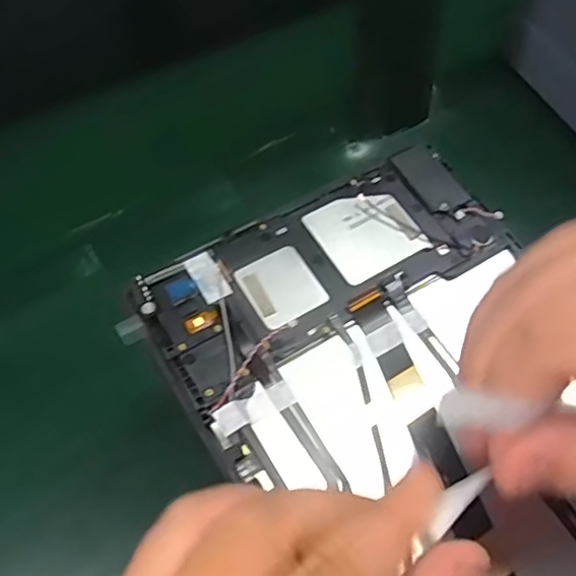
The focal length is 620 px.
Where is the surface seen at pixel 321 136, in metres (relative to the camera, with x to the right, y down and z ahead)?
(0.027, -0.111, 0.456)

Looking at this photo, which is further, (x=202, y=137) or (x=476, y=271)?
(x=202, y=137)

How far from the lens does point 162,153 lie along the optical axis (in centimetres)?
61.2

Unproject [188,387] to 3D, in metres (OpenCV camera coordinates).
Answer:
(-0.034, 0.036, 0.234)

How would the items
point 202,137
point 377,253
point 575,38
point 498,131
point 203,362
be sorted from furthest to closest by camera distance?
point 202,137 > point 498,131 > point 575,38 > point 377,253 > point 203,362

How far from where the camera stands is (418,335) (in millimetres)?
241

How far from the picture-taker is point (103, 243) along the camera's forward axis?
0.433 metres

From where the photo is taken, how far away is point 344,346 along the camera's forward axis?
24.0 cm

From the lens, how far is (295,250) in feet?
0.865

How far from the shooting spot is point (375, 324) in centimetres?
24.4

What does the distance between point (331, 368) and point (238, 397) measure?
3.6cm

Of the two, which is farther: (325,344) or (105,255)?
(105,255)

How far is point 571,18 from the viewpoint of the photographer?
0.403m

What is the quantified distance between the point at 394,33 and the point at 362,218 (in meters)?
0.246

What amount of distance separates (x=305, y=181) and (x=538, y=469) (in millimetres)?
330

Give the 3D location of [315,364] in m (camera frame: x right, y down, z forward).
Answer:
(0.011, 0.028, 0.237)

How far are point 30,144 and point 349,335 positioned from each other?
493 millimetres

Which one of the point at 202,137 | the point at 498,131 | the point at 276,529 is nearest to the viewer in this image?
the point at 276,529

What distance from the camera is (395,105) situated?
1.480ft

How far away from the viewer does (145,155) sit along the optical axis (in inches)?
24.02

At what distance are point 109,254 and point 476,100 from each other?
287mm

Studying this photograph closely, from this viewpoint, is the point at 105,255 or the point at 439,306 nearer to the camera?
the point at 439,306
